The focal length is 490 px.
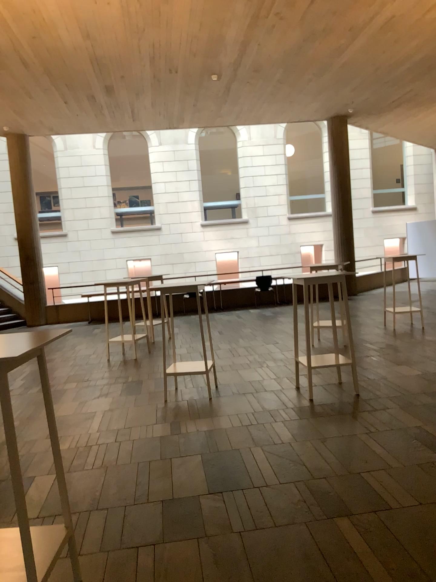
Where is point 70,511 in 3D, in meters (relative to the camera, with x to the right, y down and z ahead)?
(-0.87, 1.30, 2.86)

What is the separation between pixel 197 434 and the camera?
3951mm

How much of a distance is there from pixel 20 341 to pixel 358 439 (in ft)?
8.61

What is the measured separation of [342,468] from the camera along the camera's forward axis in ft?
10.3

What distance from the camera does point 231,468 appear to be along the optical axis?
3289mm

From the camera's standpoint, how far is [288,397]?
467 centimetres

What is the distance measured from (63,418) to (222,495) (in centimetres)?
222

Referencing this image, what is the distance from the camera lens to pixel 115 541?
2549mm

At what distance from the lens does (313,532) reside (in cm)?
249

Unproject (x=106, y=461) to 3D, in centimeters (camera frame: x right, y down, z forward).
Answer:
(-82, 126, 357)

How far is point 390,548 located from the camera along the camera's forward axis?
7.60ft

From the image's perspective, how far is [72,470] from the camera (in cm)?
346

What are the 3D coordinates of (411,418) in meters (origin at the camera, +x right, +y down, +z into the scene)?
(1.54, 1.03, 3.88)

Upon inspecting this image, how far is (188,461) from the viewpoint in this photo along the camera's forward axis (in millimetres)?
3451

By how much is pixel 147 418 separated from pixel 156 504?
5.21 ft
